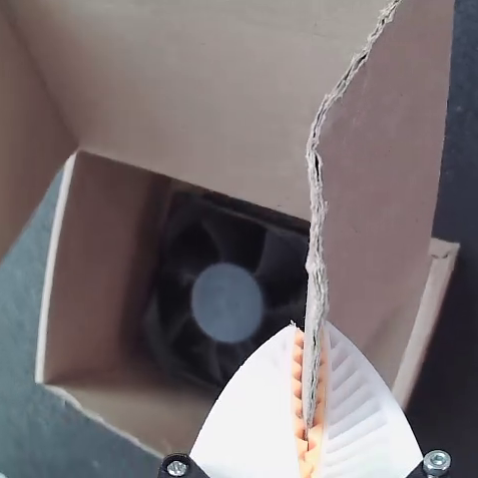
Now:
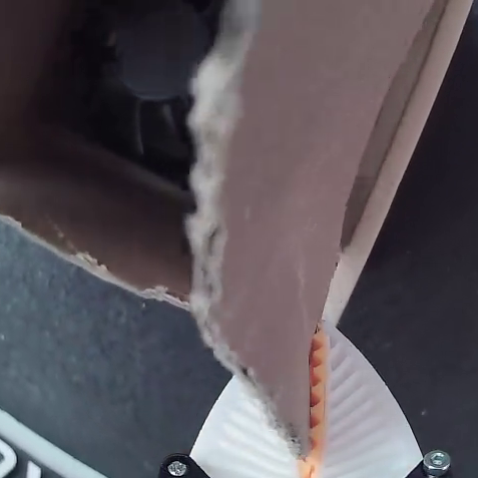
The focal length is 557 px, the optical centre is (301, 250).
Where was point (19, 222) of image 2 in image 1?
[134, 437]
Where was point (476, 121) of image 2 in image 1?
[472, 343]
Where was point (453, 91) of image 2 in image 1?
[454, 321]
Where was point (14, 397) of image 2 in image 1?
out of view
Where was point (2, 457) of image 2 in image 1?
out of view
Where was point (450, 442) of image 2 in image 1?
out of view
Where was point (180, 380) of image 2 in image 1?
out of view
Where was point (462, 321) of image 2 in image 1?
out of view
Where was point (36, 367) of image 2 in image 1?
out of view
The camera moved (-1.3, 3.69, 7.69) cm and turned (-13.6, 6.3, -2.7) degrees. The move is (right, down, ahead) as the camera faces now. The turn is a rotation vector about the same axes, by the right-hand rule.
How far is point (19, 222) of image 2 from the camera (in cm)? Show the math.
In image 1: (134, 437)
Lens distortion: too large to triangulate
Estimated depth ≈ 16.5 cm
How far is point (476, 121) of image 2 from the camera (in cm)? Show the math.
In image 1: (472, 343)
Lens distortion: too large to triangulate
Estimated depth ≈ 20.6 cm
